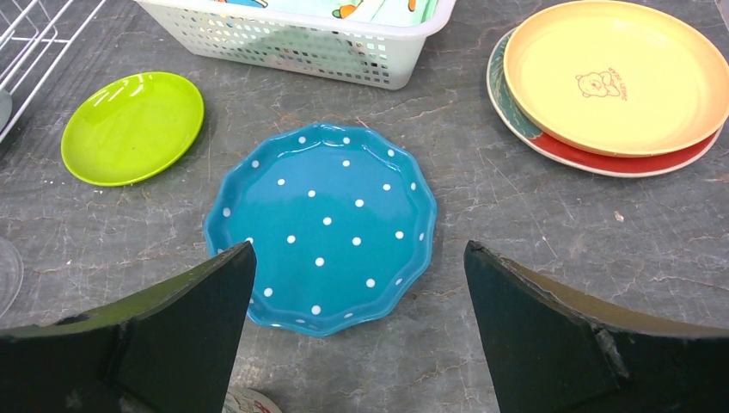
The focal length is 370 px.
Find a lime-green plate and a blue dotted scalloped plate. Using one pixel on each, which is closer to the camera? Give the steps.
Lime-green plate: at (132, 128), depth ≈ 40.2 cm
Blue dotted scalloped plate: at (327, 200), depth ≈ 33.9 cm
Compare the depths: 33.9 < 40.2
Closer: blue dotted scalloped plate
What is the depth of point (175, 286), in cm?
9.7
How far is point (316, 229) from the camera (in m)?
0.327
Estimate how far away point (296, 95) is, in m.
0.416
